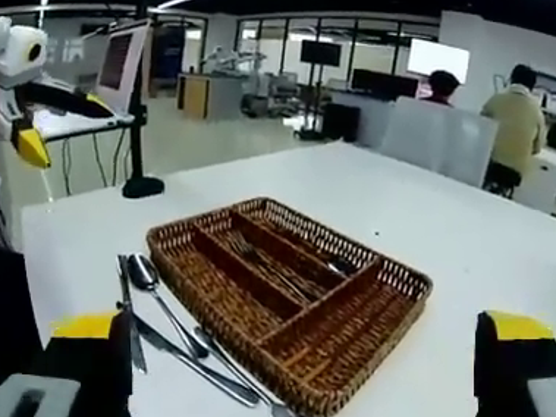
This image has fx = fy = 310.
Is pixel (x=452, y=389) less than 600 millimeters out from the lens? Answer yes or no. yes
Is pixel (x=434, y=193) less than 420 millimeters out from the lens? Answer yes or no. no
Is pixel (x=426, y=282) less than 600 millimeters out from the lens? Answer yes or no. yes
Is pixel (x=528, y=37) less than 2000 millimeters out from the lens? Answer yes or no. no
